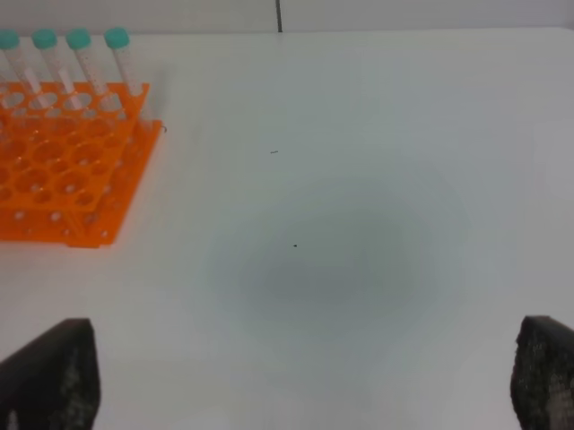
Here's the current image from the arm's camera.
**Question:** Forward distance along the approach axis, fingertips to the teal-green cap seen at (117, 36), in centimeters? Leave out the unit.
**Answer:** 39.6

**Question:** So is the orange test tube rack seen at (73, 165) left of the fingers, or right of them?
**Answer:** left

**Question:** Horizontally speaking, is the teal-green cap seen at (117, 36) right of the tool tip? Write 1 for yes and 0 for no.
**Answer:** 0

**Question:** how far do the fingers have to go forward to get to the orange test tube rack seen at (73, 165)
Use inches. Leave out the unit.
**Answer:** 14.5

